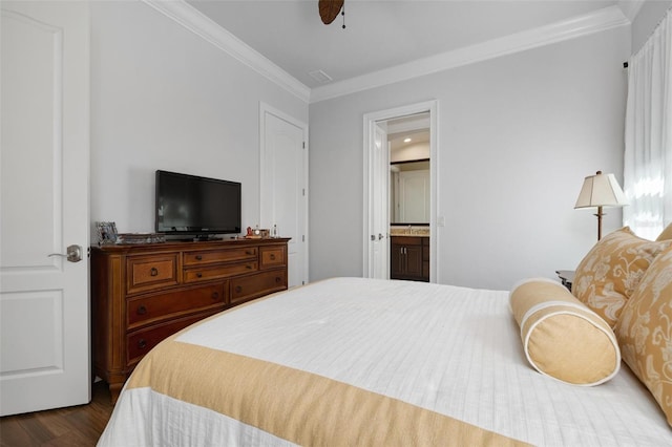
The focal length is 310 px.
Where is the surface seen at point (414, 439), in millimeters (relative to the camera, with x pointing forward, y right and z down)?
(579, 148, 409)

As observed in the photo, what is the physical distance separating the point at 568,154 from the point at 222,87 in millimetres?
3352

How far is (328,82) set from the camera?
3.94 meters

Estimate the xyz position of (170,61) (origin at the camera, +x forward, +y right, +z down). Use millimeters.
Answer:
(2562, -1389, -1362)

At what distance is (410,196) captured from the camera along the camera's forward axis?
6191 millimetres

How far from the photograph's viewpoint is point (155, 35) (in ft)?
8.04

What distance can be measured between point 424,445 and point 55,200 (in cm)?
226

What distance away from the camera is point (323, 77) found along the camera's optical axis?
12.4 feet

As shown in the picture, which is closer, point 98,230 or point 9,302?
point 9,302

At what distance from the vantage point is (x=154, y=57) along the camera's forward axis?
2.45m

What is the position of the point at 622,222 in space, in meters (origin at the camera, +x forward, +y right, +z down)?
(2.60, 2.44, 0.00)

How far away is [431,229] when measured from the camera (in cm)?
340

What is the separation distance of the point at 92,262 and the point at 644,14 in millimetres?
4326

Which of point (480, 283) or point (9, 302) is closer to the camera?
point (9, 302)

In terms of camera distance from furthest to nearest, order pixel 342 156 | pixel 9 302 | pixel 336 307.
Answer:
pixel 342 156 → pixel 9 302 → pixel 336 307

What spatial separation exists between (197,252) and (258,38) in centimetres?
222

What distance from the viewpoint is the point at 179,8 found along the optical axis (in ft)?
8.36

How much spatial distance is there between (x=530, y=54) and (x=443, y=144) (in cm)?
112

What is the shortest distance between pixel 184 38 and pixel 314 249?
8.75 feet

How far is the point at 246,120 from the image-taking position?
3279mm

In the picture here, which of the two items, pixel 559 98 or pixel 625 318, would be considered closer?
pixel 625 318

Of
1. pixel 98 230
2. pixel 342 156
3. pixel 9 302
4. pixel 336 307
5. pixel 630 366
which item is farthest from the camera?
pixel 342 156

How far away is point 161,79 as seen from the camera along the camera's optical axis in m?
2.49
